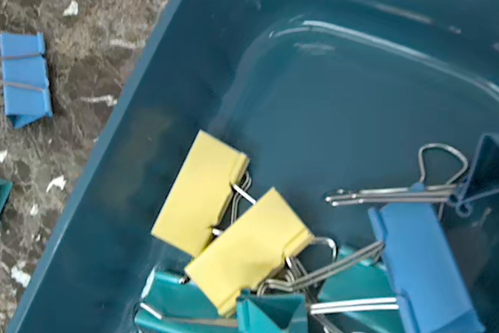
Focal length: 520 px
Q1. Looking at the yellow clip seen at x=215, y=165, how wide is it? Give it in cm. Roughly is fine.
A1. 3

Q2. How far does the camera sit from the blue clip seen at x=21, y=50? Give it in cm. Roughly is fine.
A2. 31

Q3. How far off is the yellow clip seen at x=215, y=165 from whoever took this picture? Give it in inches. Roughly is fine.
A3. 9

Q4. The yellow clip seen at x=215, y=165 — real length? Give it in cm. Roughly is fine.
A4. 5

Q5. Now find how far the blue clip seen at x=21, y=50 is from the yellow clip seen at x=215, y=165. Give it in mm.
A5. 144

